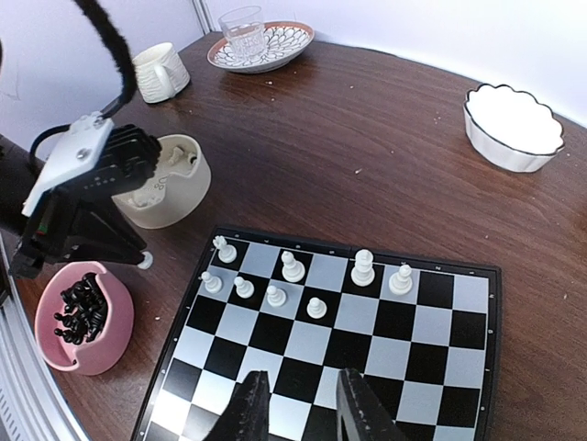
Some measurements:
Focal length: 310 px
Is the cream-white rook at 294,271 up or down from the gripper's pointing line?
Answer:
down
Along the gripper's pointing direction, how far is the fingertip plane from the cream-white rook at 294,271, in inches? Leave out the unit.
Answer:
6.2
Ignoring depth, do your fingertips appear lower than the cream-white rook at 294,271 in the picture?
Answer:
yes
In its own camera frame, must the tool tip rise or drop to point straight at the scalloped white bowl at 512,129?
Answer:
up
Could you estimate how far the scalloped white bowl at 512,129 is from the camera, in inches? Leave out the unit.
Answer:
13.3
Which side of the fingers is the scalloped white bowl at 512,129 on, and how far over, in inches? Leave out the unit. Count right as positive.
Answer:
11.2
